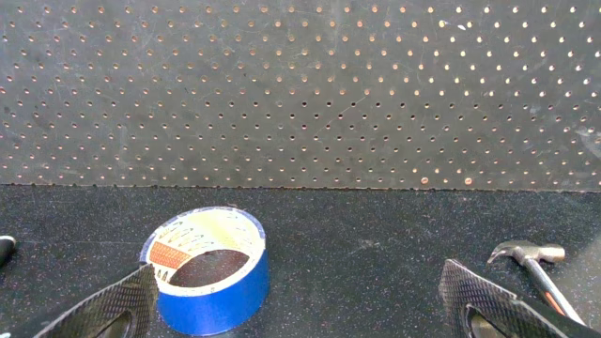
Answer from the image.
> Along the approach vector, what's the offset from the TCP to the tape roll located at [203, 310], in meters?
About 0.064 meters
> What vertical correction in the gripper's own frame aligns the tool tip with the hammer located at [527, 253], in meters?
Down: 0.113 meters
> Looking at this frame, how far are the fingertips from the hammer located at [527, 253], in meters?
About 0.260 meters
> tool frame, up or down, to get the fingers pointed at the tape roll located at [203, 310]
Down
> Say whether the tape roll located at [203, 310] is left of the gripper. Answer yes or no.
Yes
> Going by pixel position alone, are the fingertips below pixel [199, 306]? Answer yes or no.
No
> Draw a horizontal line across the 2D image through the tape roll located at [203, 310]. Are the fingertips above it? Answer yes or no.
Yes
